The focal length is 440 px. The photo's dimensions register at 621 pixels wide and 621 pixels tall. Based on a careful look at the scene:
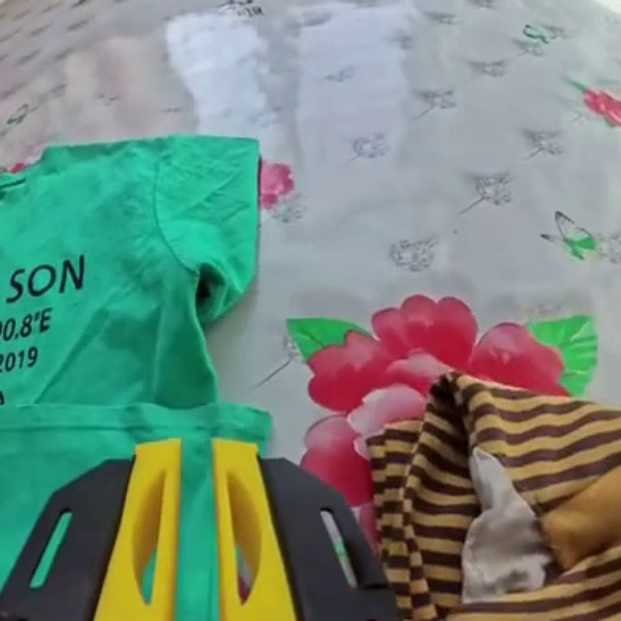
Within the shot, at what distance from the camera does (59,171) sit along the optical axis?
0.457 metres

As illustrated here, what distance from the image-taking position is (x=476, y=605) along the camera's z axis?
7.15 inches

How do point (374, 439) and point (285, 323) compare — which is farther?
point (285, 323)

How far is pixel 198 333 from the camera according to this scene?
311 millimetres

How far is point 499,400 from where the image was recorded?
25.0 cm

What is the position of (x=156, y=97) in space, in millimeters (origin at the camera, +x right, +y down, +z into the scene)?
(-168, -273, 522)

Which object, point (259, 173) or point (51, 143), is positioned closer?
point (259, 173)

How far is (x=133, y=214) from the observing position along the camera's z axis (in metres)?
0.391

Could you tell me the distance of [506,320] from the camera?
0.337 m

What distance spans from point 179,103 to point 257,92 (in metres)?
0.090

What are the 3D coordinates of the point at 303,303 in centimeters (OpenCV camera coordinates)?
(-0.5, -0.6, 34.8)

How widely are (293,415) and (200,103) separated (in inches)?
15.24

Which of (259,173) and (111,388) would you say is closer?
(111,388)

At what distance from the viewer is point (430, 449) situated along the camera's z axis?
251 mm

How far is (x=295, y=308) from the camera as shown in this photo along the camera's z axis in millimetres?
346

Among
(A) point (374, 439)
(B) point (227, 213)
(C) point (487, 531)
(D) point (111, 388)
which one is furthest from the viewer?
(B) point (227, 213)

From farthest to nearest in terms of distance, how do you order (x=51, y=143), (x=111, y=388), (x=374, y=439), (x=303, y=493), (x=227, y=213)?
(x=51, y=143) > (x=227, y=213) > (x=111, y=388) > (x=374, y=439) > (x=303, y=493)

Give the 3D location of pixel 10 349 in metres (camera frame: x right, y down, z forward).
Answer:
(-0.262, 0.020, 0.337)

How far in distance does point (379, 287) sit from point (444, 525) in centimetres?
18.4

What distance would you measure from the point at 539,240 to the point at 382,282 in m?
0.150

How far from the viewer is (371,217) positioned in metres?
0.392

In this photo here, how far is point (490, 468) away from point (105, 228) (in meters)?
0.367

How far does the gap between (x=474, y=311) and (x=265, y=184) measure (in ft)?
0.689
